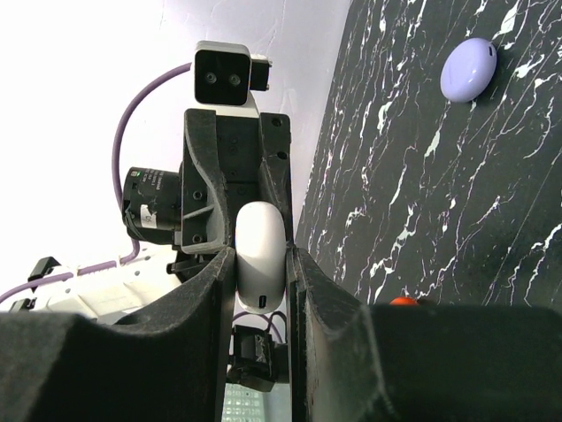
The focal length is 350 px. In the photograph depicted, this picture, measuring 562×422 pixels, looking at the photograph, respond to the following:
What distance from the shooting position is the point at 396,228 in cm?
37.9

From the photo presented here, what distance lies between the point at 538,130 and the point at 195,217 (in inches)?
9.01

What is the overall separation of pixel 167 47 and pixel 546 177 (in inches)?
24.65

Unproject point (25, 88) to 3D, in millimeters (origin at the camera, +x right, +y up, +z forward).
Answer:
(-461, 220, 623)

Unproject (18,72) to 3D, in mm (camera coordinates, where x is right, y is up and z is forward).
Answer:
(-464, 245, 612)

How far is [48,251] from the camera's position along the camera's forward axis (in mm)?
752

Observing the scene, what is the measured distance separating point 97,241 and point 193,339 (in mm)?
796

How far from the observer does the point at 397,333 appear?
0.033 meters

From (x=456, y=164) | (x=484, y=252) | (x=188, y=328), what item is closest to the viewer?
(x=188, y=328)

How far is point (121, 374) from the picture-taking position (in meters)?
0.042

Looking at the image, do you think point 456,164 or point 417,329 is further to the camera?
point 456,164

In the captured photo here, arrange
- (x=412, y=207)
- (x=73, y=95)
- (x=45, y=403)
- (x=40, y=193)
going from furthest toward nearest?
(x=40, y=193), (x=73, y=95), (x=412, y=207), (x=45, y=403)

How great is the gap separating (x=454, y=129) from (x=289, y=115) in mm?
448

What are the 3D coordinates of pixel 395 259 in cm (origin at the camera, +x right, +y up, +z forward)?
(12.3, -5.2, 37.4)

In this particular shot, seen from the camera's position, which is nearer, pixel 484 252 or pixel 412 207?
pixel 484 252

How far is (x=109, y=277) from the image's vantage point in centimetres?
37.3

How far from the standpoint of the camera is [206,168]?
0.197 meters

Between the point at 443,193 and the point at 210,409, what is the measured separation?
287 millimetres

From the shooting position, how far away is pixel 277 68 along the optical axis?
676mm

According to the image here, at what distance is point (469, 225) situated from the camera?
274mm

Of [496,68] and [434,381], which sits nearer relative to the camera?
[434,381]

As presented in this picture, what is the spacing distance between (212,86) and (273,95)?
0.472m

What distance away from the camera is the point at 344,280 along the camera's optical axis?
1.619 feet
